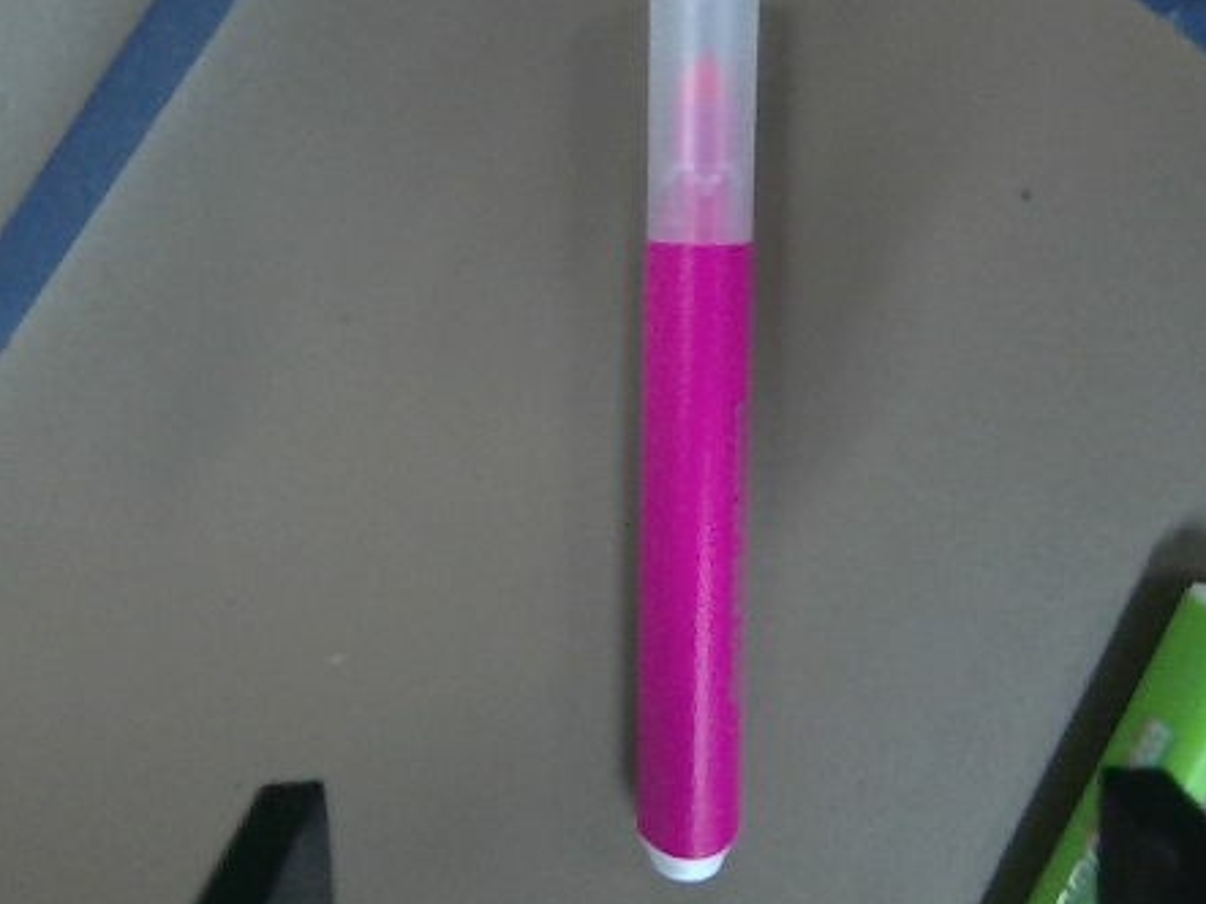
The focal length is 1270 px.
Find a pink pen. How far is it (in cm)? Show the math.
Pixel: (690, 543)
Opposite edges: (641, 431), (747, 433)
Size in the image = sqrt((747 - 641)^2 + (433 - 431)^2) = 106 px
Actual size ≈ 1.6 cm
Depth = focal length * actual size / size in the image = 1270 * 1.6 / 106 = 19.2 cm
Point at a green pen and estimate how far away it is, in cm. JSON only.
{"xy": [1201, 692], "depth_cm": 18.5}
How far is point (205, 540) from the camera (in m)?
0.201
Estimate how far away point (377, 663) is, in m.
0.203
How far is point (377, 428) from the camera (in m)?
0.197
